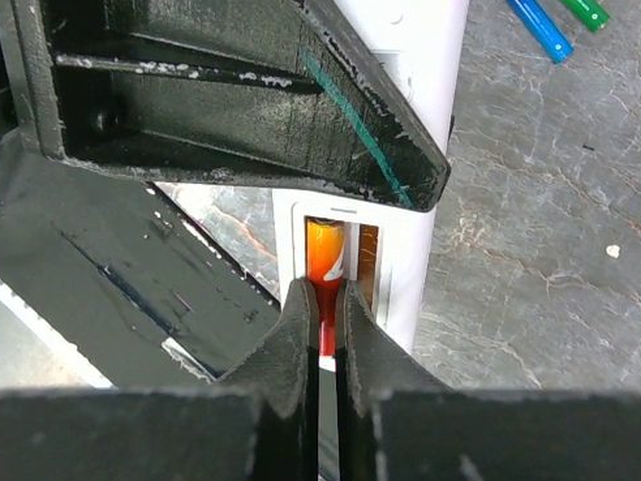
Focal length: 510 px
> Let me know the depth of the spot at <542, 290>. Roughly is fine.
The spot at <542, 290> is at a depth of 27 cm.
> Which of the spot at <391, 245> and the spot at <26, 50> is at the front, depth-wise?
In the depth comparison of the spot at <391, 245> and the spot at <26, 50>, the closer one is the spot at <26, 50>.
> Is the spot at <285, 227> more remote from the camera than the spot at <207, 99>? Return a boolean.
True
> Which of the spot at <254, 125> and the spot at <558, 266> is at the greater distance from the camera?
Comparing the spot at <558, 266> and the spot at <254, 125>, the more distant object is the spot at <558, 266>.
